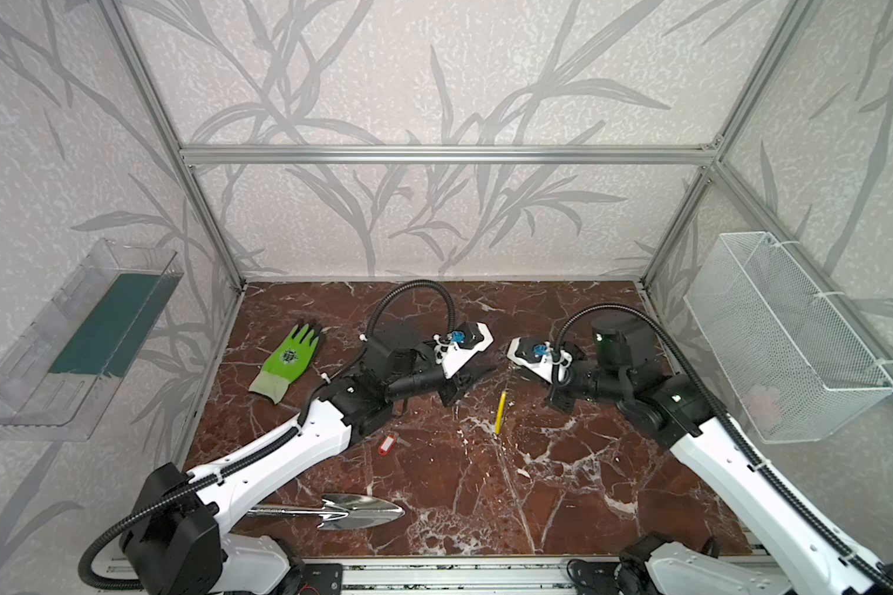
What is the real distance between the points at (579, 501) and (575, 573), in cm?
13.2
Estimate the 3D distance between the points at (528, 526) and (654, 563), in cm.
24.2
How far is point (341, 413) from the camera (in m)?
0.547
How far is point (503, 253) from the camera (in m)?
1.219
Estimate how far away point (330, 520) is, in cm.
83.1
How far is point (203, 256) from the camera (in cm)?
111.1
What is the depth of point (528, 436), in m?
0.940
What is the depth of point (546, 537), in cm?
80.9
